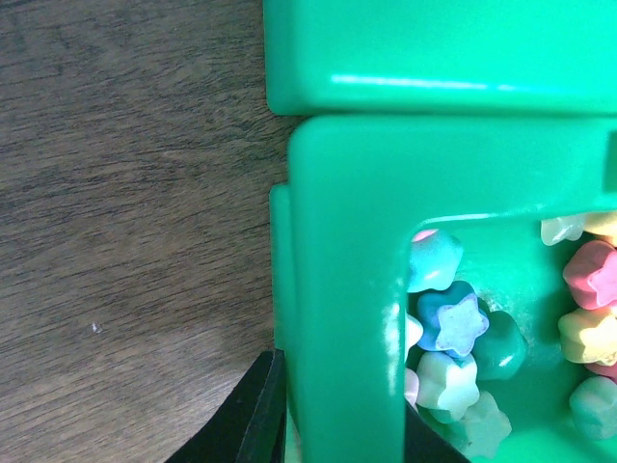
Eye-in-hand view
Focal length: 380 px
Lateral offset, tool tip to the glossy green plastic bin located at (376, 178)? To be in line with the glossy green plastic bin located at (376, 178), the fingertips should slide 0.9 cm right.
Looking through the gripper camera, what's the vertical distance between the gripper's aim line and the glossy green plastic bin located at (376, 178)? Measured in the wrist cam image, the glossy green plastic bin located at (376, 178)'s vertical distance from the end effector's aim line is 5.5 cm up.
